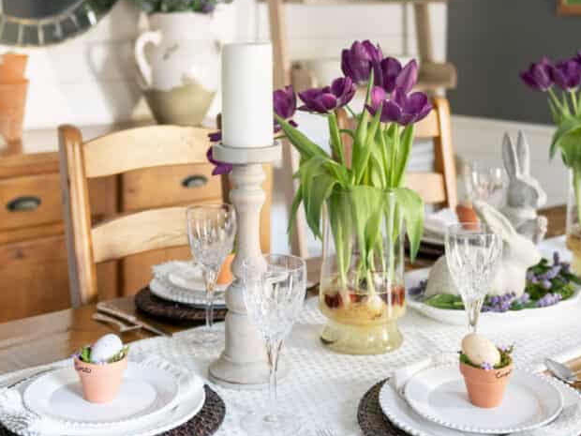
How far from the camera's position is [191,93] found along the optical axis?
3.12 meters

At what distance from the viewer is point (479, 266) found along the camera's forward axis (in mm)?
1318

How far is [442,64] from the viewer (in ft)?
12.9

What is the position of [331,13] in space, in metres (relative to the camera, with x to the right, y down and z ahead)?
(0.16, -0.79, 3.89)

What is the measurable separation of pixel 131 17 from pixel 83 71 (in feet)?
0.84

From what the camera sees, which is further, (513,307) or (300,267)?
(513,307)

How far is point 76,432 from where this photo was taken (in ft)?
3.59

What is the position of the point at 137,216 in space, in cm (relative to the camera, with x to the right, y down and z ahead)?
(-29, 0, 192)

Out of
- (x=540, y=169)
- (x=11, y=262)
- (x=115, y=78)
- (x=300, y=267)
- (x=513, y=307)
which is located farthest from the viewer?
(x=540, y=169)

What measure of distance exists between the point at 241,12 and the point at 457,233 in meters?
2.43

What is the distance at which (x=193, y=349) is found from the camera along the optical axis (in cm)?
145

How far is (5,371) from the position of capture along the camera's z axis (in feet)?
4.50

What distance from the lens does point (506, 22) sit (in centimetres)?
409

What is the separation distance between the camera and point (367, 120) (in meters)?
1.37

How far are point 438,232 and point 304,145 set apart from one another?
2.37 ft

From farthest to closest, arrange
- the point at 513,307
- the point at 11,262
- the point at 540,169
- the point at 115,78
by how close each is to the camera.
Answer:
1. the point at 540,169
2. the point at 115,78
3. the point at 11,262
4. the point at 513,307

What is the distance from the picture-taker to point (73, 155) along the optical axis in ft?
5.96

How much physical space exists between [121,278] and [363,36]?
159 centimetres

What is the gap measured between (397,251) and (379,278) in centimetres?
5

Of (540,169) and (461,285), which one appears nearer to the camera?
(461,285)

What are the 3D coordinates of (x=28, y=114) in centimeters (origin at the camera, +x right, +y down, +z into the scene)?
(-83, -33, 318)

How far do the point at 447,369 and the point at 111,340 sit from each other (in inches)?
16.4

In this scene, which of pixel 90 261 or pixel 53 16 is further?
pixel 53 16
